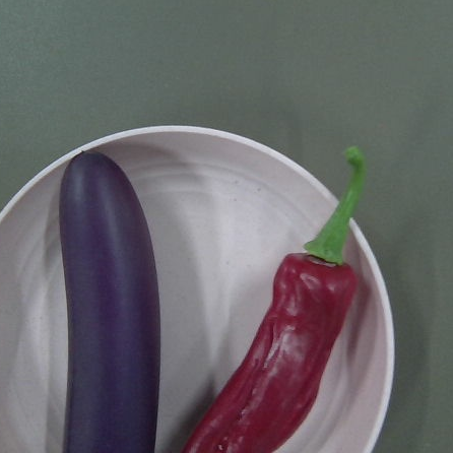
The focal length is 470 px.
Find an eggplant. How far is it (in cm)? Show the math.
Position in the image: (109, 259)
Endpoints: (67, 303), (158, 301)
Span in pixels = sqrt((158 - 67)^2 + (303 - 301)^2) = 91 px
True span ≈ 3.8 cm
Depth = focal length * true span / span in pixels = 470 * 3.8 / 91 = 19.6 cm
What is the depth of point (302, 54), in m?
0.238
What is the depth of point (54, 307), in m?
0.236
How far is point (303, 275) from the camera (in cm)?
19.3
